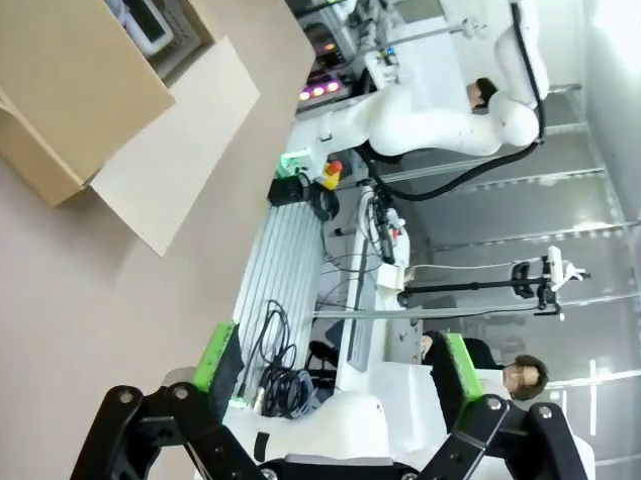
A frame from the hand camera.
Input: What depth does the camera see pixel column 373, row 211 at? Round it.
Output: It's about 1.4 meters away.
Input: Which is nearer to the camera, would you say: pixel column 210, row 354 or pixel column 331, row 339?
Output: Closer: pixel column 210, row 354
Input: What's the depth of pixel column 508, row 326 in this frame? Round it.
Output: Depth: 2.6 meters.
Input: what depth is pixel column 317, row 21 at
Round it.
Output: Close to 1.7 meters.
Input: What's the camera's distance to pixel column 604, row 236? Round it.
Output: I'd say 2.5 meters.
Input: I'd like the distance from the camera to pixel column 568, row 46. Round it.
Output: Pixel column 568, row 46 sits about 2.7 meters away.
